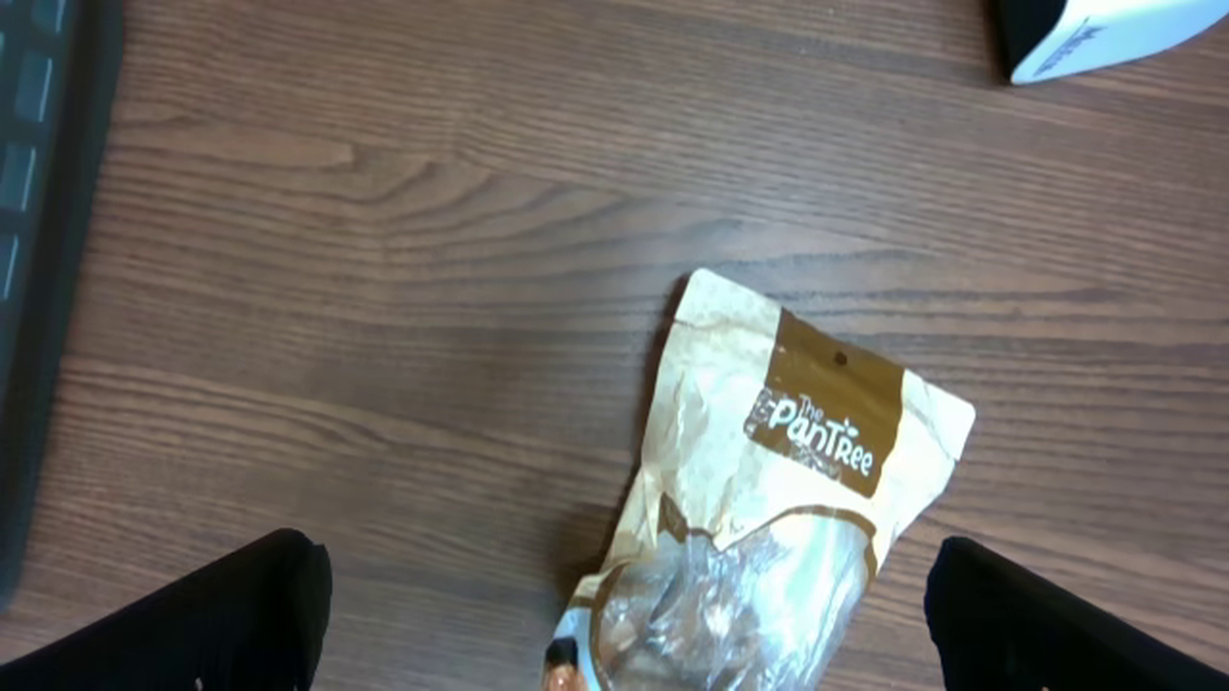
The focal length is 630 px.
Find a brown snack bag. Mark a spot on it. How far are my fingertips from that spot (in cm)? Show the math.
Where the fingertips would meet: pixel (610, 568), depth ≈ 9.5 cm
Brown snack bag: pixel (803, 438), depth ≈ 26.0 cm
Forward = object depth - fingertip depth = 26.0 - 9.5 = 16.5 cm
Right of the fingertips ≈ 7.9 cm
Down from the fingertips ≈ 0.4 cm
Total distance = √(forward² + right² + down²) = √(16.5² + 7.9² + 0.4²) = 18.3 cm
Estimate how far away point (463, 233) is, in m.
0.30
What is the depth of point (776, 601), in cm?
26.6
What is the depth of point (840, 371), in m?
0.27
